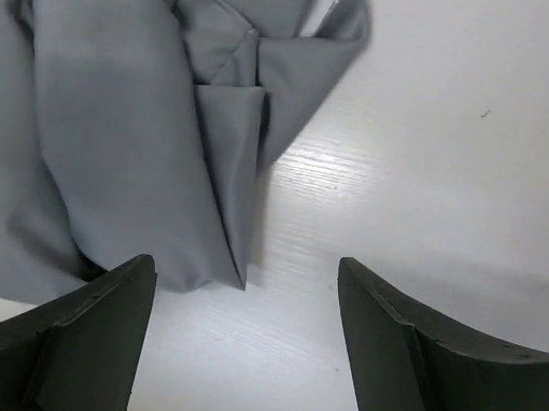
Query: how far is it the surface at (432, 126) to the surface at (109, 408)
(in centimetres)
Result: roughly 26.3cm
Query: how far is it the surface at (334, 101) to the surface at (382, 398)
(in centimetres)
Result: roughly 24.9cm
Query: how far is it the surface at (124, 138) to the surface at (234, 210)
(in centimetres)
Result: roughly 9.4cm
Query: Of the surface at (234, 210) and the surface at (382, 398), which lies nearer to the camera?
Result: the surface at (382, 398)
Query: Taking 30cm as the threshold, is the surface at (109, 408) beyond it from the camera? (yes/no)
Result: no
Query: I need to know if the surface at (334, 101) is closer than 70cm to the camera. (yes/no)
Result: yes
Query: Camera-to-surface at (124, 138) range? (in centimetres)
Result: roughly 30.0cm
